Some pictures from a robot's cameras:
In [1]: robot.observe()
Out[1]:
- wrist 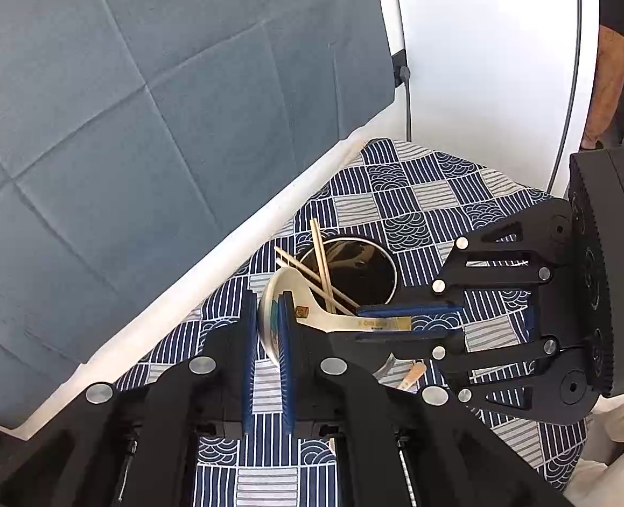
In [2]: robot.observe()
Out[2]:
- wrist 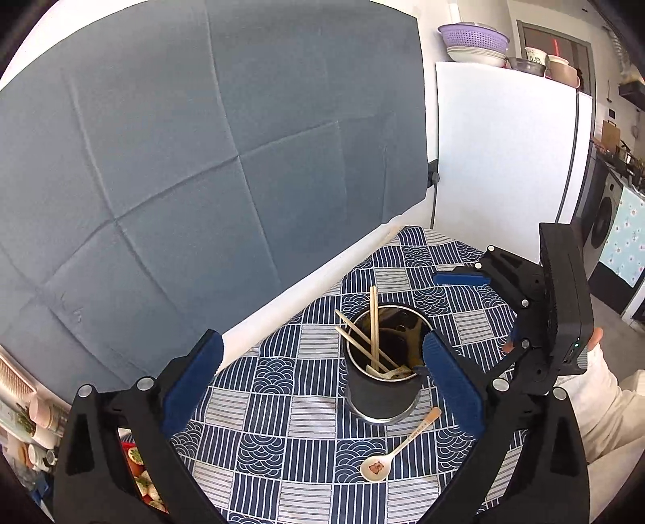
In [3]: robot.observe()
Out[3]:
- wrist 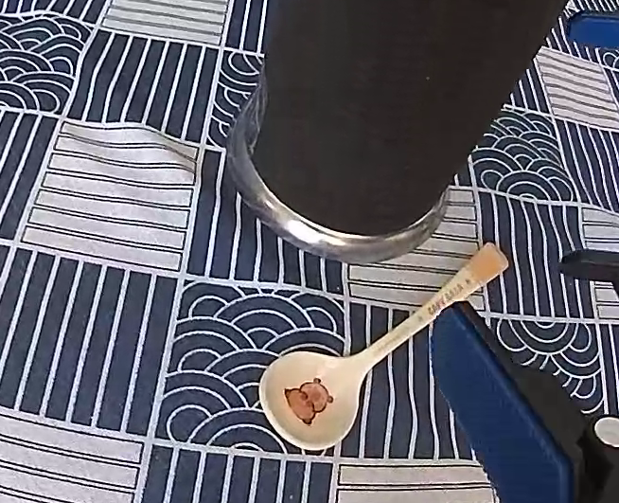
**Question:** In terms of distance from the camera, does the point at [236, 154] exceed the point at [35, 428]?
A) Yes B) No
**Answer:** A

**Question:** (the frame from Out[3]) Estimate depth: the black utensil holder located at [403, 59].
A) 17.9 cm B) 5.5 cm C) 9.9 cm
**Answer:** A

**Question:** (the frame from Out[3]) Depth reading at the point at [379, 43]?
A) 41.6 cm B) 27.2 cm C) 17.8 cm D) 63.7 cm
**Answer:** C

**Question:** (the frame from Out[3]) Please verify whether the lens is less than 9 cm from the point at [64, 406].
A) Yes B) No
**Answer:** B

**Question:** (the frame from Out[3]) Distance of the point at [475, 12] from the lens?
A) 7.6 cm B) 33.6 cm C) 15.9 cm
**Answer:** C

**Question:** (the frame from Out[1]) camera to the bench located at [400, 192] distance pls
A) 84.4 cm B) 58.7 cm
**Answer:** B

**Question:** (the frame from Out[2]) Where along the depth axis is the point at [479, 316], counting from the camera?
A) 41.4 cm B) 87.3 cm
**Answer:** A

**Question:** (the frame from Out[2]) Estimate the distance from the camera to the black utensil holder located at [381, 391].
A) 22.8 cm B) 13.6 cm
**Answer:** A

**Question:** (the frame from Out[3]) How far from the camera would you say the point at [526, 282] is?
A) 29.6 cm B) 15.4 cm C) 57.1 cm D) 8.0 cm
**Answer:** A

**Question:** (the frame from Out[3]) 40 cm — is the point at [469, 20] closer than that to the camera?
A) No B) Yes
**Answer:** B

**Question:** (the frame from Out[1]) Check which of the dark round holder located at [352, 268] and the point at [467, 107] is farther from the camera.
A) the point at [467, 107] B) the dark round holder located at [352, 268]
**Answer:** A

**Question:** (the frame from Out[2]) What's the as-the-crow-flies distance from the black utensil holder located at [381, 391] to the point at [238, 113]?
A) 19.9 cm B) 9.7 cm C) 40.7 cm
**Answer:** C

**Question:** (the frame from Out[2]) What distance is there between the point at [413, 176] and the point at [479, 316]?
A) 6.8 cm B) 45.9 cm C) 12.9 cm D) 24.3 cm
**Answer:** B

